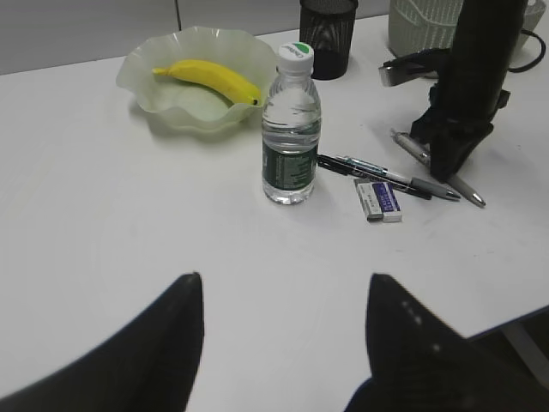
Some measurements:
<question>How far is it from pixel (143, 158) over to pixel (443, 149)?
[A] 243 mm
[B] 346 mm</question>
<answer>B</answer>
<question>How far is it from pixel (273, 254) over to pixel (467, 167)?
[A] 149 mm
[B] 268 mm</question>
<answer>B</answer>
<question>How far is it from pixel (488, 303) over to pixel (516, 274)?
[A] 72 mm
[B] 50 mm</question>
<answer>B</answer>
